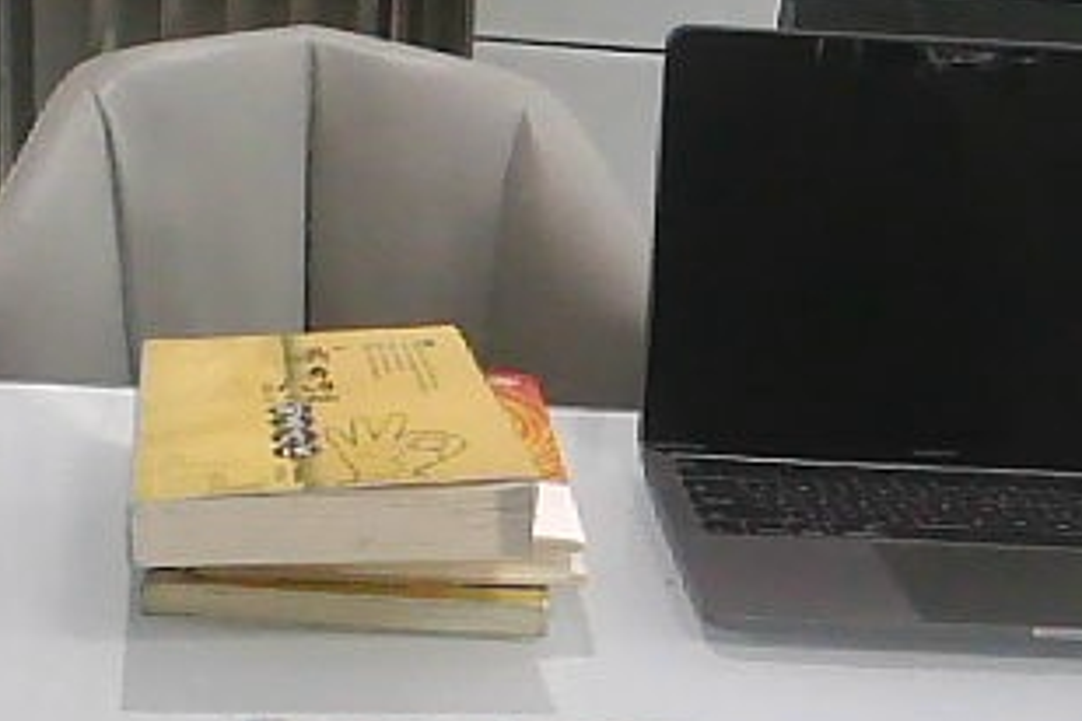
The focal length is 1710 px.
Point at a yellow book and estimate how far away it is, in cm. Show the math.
Location: (344, 446)
Opposite edges: (136, 449), (525, 442)
Apparent span = √((525 − 136)² + (449 − 442)²) = 389 px
Physical span ≈ 14.3 cm
Depth = focal length × physical span / apparent span = 1710 × 14.3 / 389 = 62.9 cm
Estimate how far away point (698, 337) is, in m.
0.82
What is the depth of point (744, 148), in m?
0.81
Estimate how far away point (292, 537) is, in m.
0.59
